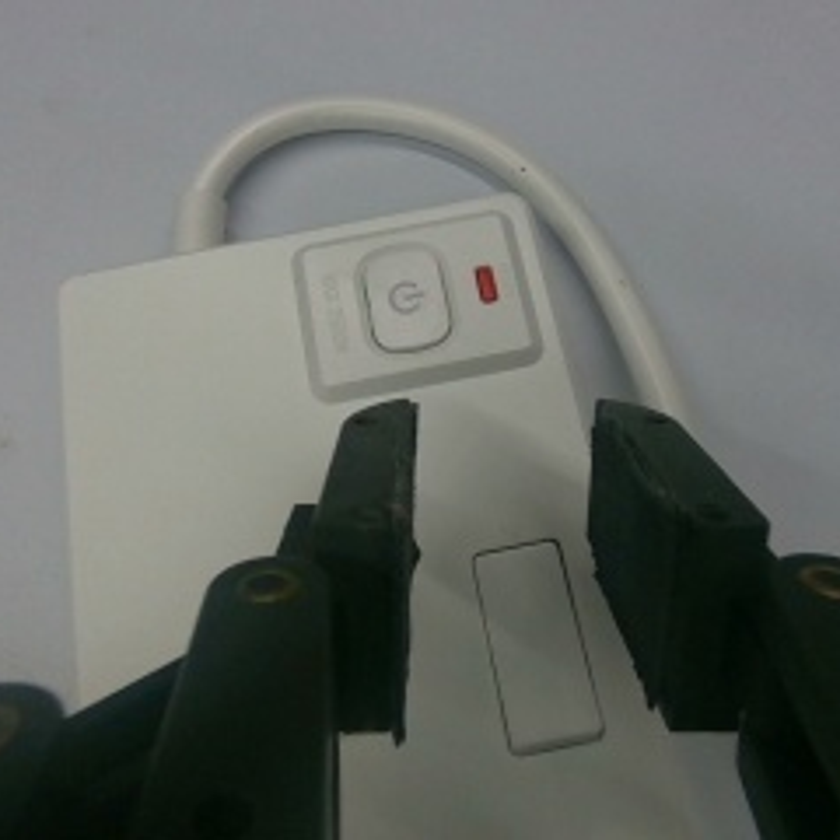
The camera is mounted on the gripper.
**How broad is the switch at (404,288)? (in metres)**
0.013 m

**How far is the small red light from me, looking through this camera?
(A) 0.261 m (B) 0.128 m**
(B)

